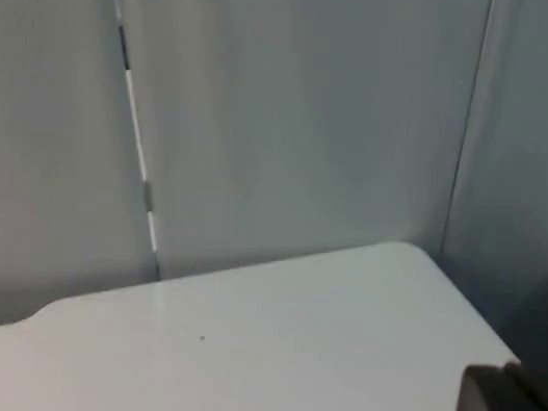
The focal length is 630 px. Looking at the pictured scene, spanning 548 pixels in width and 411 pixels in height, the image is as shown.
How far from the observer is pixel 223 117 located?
73.3 centimetres

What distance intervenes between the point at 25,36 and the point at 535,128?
609mm

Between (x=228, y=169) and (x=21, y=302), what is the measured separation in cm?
31.4

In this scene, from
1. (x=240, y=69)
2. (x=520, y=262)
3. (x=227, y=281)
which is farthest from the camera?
(x=520, y=262)

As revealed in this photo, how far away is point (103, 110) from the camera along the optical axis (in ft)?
2.275

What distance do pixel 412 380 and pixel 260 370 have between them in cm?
16.3

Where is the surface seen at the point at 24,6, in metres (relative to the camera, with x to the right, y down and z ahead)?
(-0.240, -0.191, 0.621)

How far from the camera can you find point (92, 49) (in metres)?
0.657

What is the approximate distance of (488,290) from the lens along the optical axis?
95.6 centimetres

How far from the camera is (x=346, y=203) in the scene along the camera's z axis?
2.746 ft

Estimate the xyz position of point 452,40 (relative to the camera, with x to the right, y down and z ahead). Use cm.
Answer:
(20.3, -18.7, 74.0)

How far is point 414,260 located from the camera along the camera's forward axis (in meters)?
0.860

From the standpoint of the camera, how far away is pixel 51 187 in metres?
0.729

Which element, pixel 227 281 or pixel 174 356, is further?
pixel 227 281

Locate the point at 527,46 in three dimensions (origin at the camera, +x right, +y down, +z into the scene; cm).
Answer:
(29.5, -18.4, 76.0)

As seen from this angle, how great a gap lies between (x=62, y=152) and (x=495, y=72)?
0.511 metres

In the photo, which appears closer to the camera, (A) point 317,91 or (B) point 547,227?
(A) point 317,91

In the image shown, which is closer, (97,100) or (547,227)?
(97,100)

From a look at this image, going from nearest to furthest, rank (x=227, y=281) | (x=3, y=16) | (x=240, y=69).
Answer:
(x=3, y=16)
(x=240, y=69)
(x=227, y=281)

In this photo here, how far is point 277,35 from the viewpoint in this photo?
69.7 cm

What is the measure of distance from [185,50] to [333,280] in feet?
1.117

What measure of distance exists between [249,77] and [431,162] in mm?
271

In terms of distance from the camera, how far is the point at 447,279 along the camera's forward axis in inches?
32.56
